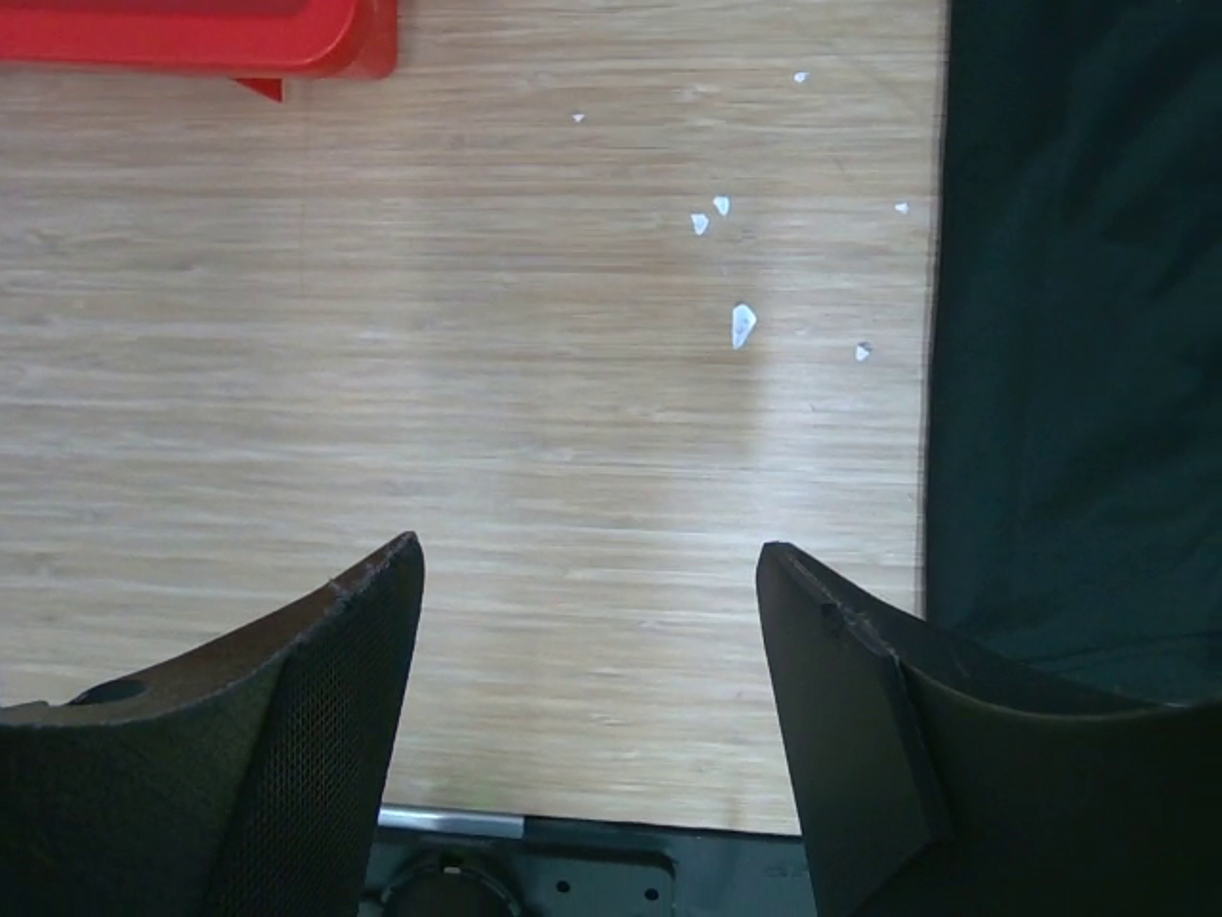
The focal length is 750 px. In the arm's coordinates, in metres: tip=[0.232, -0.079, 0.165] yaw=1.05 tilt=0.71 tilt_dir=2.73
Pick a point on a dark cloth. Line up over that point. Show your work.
Dark cloth: at (1075, 472)
Spot straight below the gripper: (636, 444)
Error right in the image ~ 0.168 m
Error up in the image ~ -0.008 m
Image right, in the arm's axes = (cos(yaw), sin(yaw)) = (cos(1.05), sin(1.05)) = (0.498, 0.867)
Image up, in the arm's axes = (-sin(yaw), cos(yaw)) = (-0.867, 0.498)
Move = error right * image right + error up * image up = 0.168 * (0.498, 0.867) + (-0.008) * (-0.867, 0.498) = (0.091, 0.142) m
Goal = tip + move = (0.232, -0.079) + (0.091, 0.142) = (0.323, 0.063) m
Distance to move = sqrt(0.091**2 + 0.142**2) = 0.169 m
Lined up to begin with (within 0.02 m)? 0.169 >= 0.02, so no
